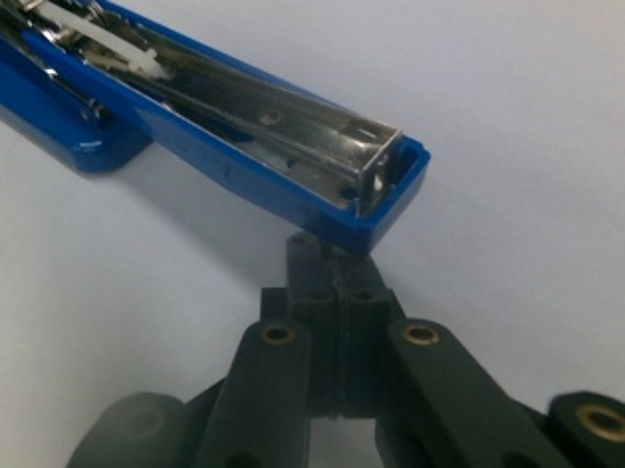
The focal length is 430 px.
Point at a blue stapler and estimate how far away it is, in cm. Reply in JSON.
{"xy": [106, 84], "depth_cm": 11.1}
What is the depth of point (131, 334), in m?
0.111
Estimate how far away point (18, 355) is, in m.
0.108
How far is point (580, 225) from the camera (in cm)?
12.8
